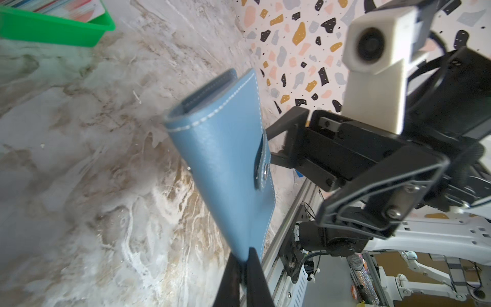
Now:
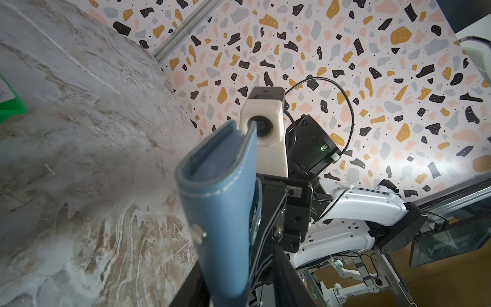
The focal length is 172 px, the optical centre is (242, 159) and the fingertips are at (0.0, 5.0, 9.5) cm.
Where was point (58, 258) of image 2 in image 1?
[146, 181]
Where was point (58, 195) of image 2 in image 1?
[144, 123]
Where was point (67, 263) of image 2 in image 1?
[153, 187]
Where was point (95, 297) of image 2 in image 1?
[175, 223]
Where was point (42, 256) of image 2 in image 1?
[135, 176]
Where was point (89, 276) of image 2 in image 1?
[170, 203]
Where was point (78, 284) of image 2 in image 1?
[162, 208]
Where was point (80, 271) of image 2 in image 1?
[163, 197]
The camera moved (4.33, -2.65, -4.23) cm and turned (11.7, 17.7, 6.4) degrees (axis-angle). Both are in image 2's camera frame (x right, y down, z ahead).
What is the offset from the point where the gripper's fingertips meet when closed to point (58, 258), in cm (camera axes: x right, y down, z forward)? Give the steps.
Same point in image 1: (146, 181)
Lens distortion: small
With the camera's turn undone = (146, 181) rotated by (-11.7, -17.7, -6.4) degrees = (55, 249)
Shift in y = 249 - 258 = -9 px, too small to triangulate
Depth: about 19.3 cm
Right of the camera: about -20.7 cm
Down from the camera: about 10.4 cm
From the fingertips = (right, down, depth) - fingertips = (-20.7, 10.4, 19.3) - (0.0, 5.0, 9.5) = (-20.7, 5.4, 9.8) cm
Between the fingers? no
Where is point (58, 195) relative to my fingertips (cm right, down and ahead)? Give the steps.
Same point in image 1: (144, 123)
Lens distortion: small, but non-square pixels can throw off triangulation
Depth: about 22.1 cm
Right of the camera: about -23.7 cm
Down from the camera: about 4.2 cm
From the fingertips = (right, down, depth) - fingertips = (-23.7, 4.2, 22.1) - (0.0, 5.0, 9.5) = (-23.7, -0.8, 12.6) cm
Between the fingers? no
